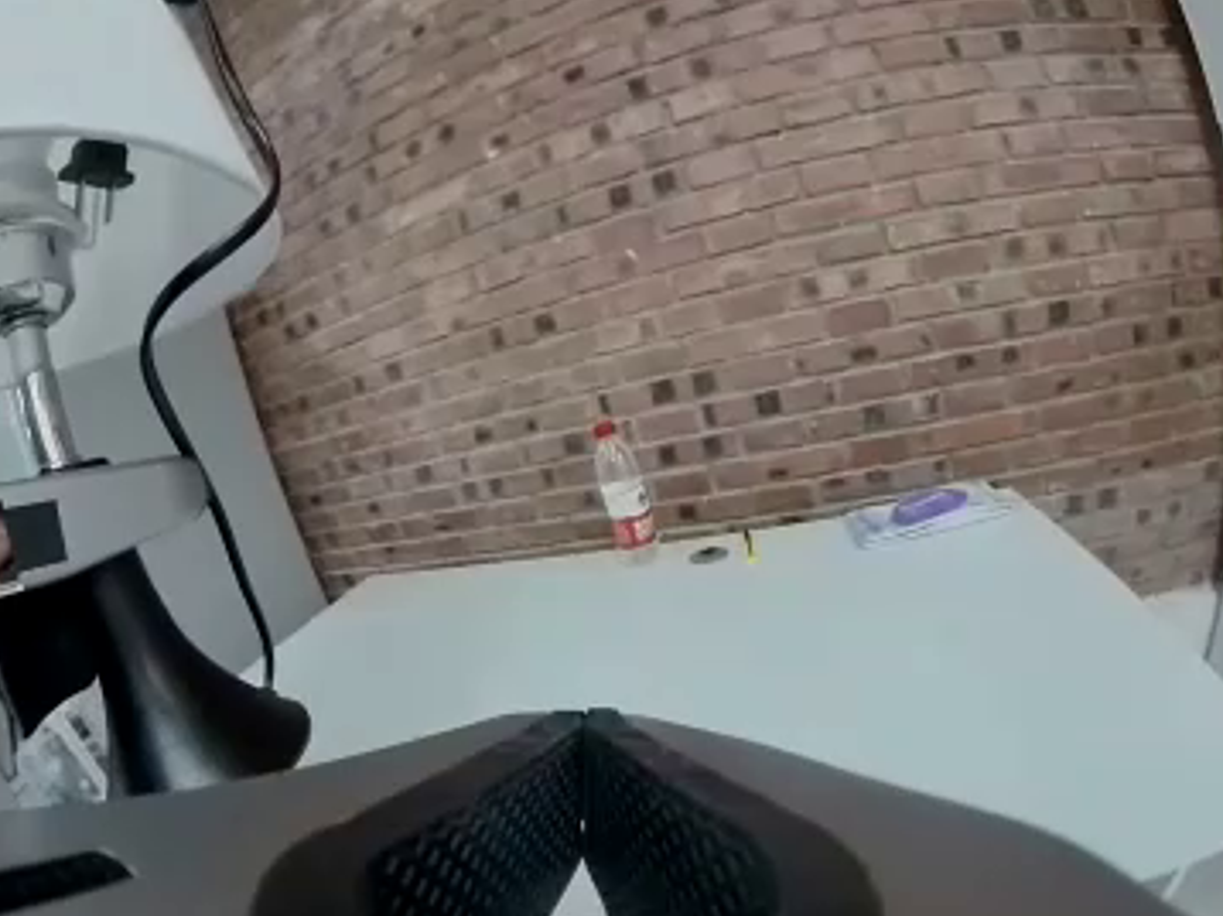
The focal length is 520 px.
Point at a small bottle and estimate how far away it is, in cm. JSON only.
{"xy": [620, 483], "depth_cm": 75.0}
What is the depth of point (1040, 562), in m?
0.470
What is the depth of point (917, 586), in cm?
52.3
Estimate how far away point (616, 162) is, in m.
0.819
